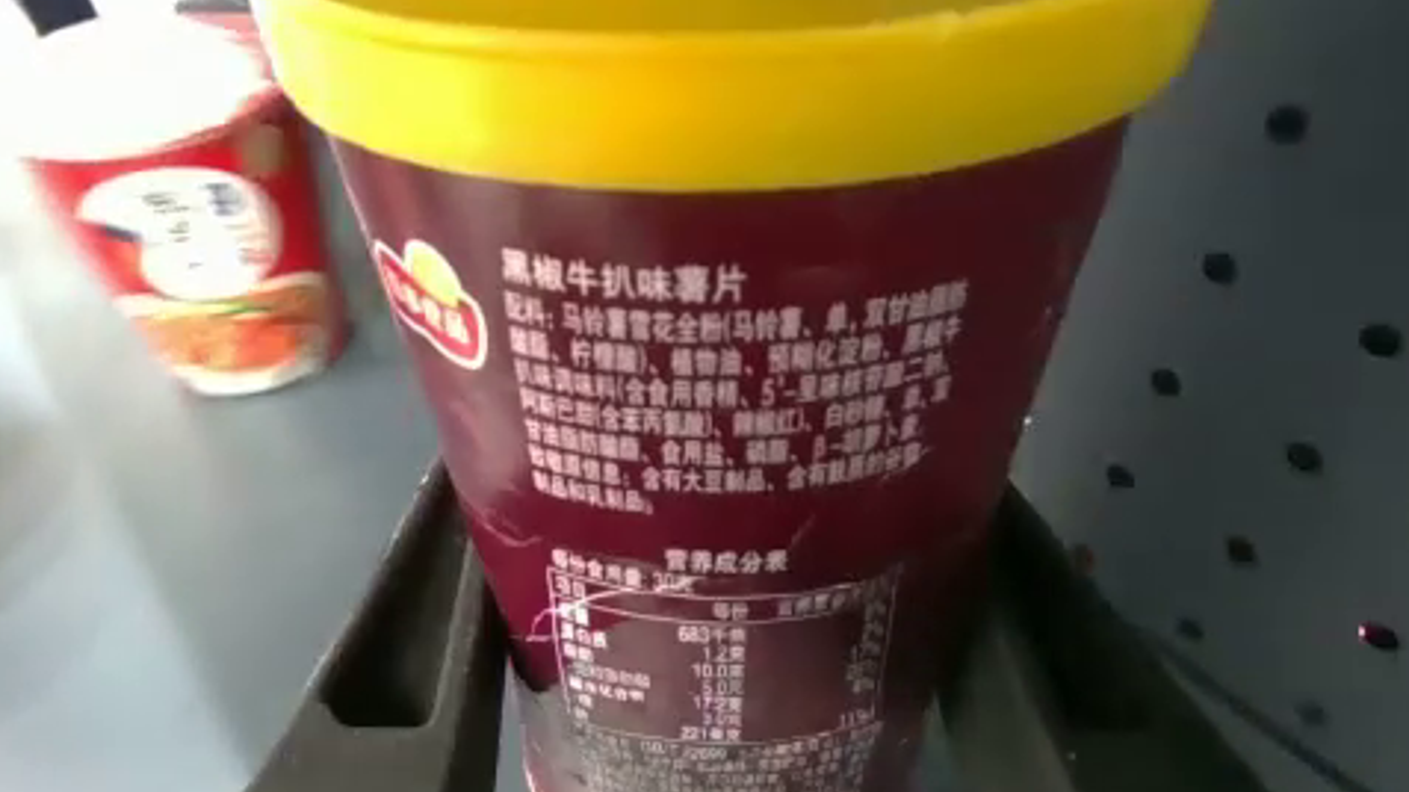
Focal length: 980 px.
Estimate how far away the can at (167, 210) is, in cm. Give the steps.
Real span: about 8.0 cm
Opposite edges: (86, 251), (308, 140)
Span in pixels = sqrt((308 - 86)^2 + (251 - 140)^2) = 248 px
Depth = focal length * real span / span in pixels = 980 * 8.0 / 248 = 31.6 cm
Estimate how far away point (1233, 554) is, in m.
0.210
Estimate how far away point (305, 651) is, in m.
0.314
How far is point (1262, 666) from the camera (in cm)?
21.9
